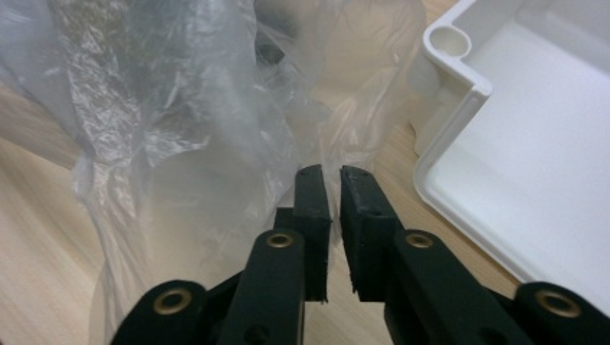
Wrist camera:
Input: In this picture, how far from the camera is the bag at column 179, row 108? Reply in plain English.
Output: It's about 17.6 centimetres away.
Input: The point at column 23, row 322 and the point at column 535, row 157: which is further from the camera? Reply in plain English.
Output: the point at column 535, row 157
Input: what is distance of the point at column 587, row 157 to the camera
Reply in plain English.
Output: The camera is 19.7 centimetres from the point at column 587, row 157.
Input: How far away from the viewer does the point at column 511, row 144 sit? Reply in plain English.
Output: Somewhere near 19.9 centimetres.
Input: Calculate the distance from the point at column 318, row 316 to the bag at column 179, row 108. Reply in plain English.
Output: Straight line: 13.5 centimetres.
Input: Less than 11 centimetres between the lens and the point at column 335, row 43? Reply YES or NO.
Output: NO
